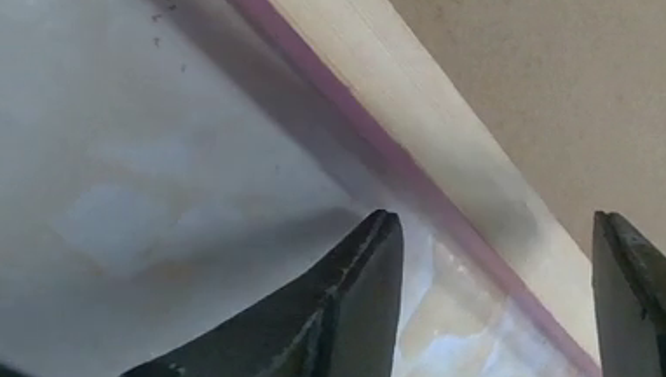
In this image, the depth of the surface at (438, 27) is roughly 144 mm.
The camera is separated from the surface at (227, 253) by 148 mm.
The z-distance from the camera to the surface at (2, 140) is 125 mm.
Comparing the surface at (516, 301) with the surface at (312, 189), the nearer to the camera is the surface at (312, 189).
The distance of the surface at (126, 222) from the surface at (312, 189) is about 34 mm.
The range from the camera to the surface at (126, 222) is 137 mm.
